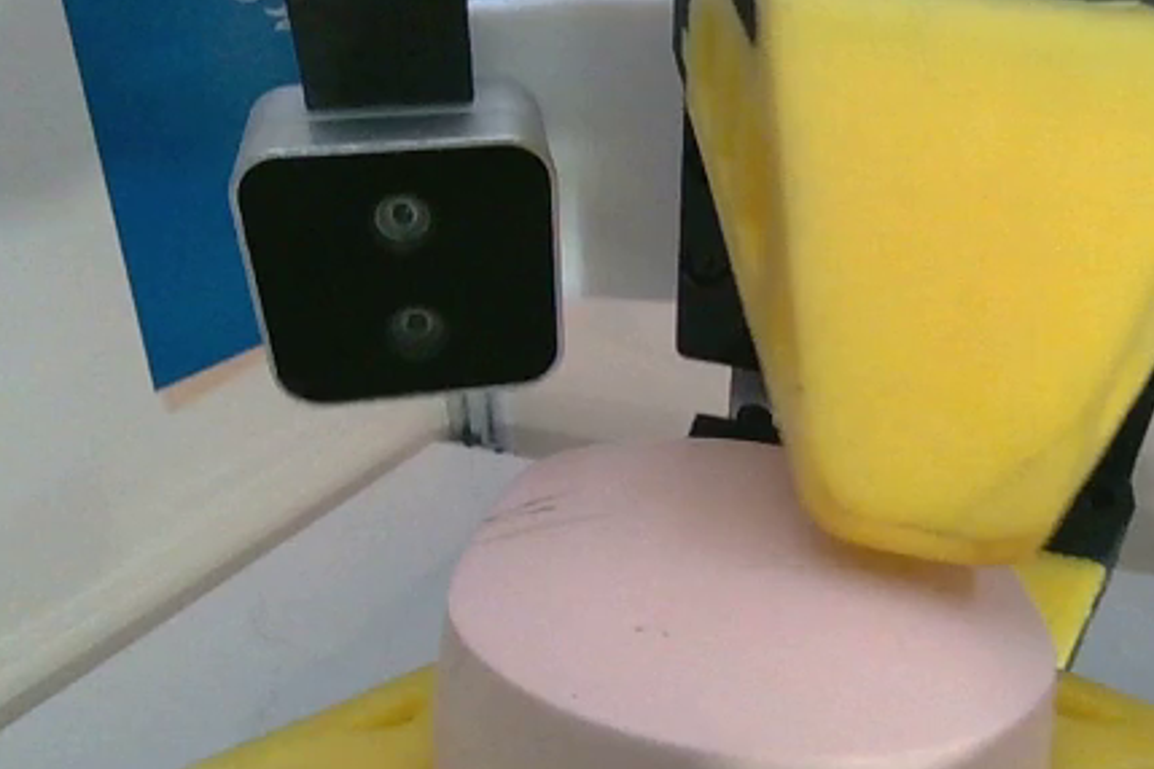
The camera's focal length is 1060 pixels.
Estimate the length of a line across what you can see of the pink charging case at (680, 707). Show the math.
Real span ≈ 3.6 cm
Endpoints: (439, 707), (1050, 707)
Span in the image = 1050 − 439 = 611 px
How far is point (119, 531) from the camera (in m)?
0.615
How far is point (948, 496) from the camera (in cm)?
6.7
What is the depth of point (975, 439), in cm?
6.7
